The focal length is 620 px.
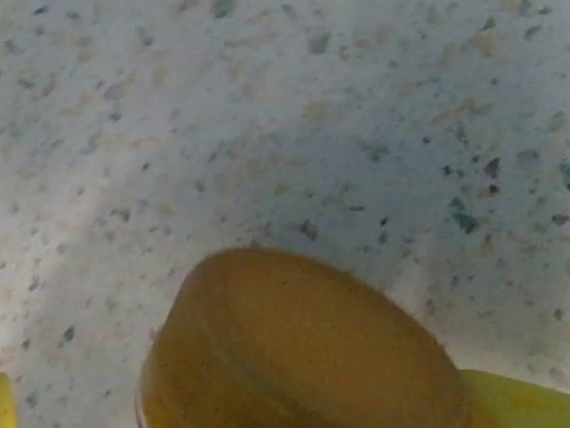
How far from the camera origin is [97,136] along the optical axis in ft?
0.369

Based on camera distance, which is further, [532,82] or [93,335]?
[93,335]

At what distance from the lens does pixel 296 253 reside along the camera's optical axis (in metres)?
0.110

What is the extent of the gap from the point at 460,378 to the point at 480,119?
3.8 cm

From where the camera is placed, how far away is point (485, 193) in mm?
101

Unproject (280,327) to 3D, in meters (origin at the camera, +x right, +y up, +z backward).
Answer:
(-0.001, -0.017, -0.093)

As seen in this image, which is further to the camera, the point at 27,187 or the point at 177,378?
the point at 27,187

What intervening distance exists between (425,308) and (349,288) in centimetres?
1.4

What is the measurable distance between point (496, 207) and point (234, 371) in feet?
0.159

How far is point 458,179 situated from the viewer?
0.331 ft

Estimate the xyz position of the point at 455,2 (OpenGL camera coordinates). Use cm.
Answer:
(2.5, 3.2, -9.4)

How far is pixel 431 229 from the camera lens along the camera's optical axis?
104 millimetres

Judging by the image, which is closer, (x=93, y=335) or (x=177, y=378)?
(x=177, y=378)

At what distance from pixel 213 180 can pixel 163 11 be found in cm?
3.1

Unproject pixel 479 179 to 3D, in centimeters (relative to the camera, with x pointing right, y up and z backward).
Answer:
(3.0, 0.6, -10.0)

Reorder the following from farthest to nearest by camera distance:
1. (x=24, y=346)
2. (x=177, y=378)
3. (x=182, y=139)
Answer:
1. (x=24, y=346)
2. (x=182, y=139)
3. (x=177, y=378)

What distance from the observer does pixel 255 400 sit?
0.081 m

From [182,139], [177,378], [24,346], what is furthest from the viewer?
[24,346]

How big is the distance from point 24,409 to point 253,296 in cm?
7.2

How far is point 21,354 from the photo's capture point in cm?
13.1

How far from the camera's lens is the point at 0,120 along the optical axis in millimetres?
116

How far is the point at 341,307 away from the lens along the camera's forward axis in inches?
3.98
